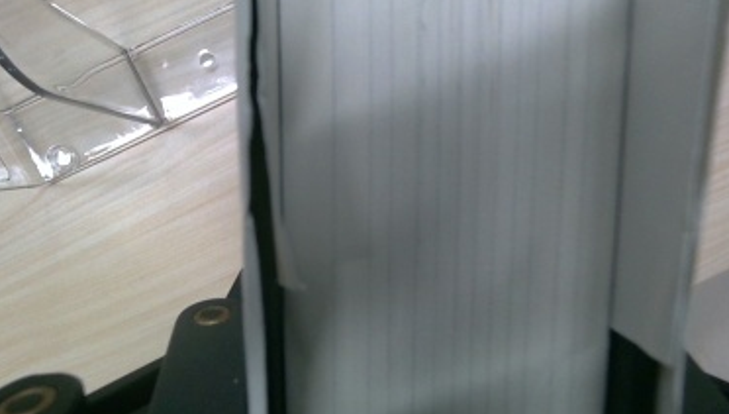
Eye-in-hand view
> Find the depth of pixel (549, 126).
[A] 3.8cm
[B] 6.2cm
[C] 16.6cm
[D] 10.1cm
[B] 6.2cm
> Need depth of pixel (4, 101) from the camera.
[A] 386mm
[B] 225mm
[B] 225mm
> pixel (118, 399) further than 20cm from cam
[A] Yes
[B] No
[B] No
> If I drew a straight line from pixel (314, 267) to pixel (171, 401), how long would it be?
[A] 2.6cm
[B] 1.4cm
[A] 2.6cm
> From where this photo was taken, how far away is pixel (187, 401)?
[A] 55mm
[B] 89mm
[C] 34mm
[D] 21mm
[A] 55mm
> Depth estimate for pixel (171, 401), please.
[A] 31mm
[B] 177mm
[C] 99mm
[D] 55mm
[D] 55mm
